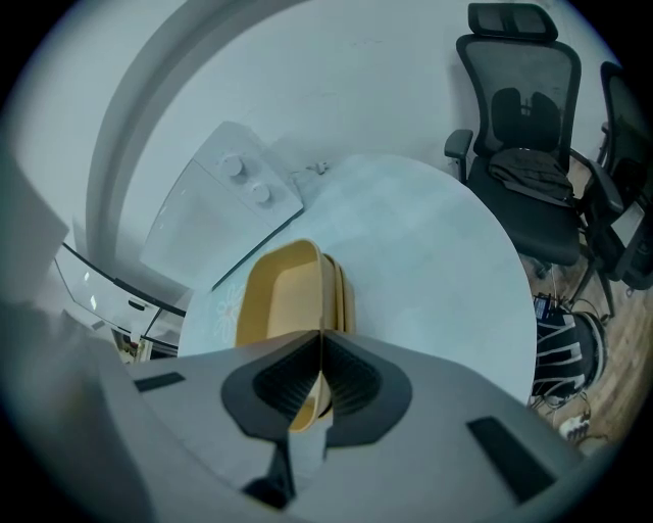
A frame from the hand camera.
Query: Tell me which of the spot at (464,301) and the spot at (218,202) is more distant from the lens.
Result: spot at (218,202)
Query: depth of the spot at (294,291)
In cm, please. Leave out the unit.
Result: 17.6
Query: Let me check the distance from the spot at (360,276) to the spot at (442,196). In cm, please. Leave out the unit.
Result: 17.3
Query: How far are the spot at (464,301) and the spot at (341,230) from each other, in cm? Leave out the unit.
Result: 20.7
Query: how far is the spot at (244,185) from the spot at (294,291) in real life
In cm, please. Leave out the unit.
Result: 24.7
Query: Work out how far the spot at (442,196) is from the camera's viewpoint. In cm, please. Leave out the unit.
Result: 19.0
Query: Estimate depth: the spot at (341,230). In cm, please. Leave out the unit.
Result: 26.8
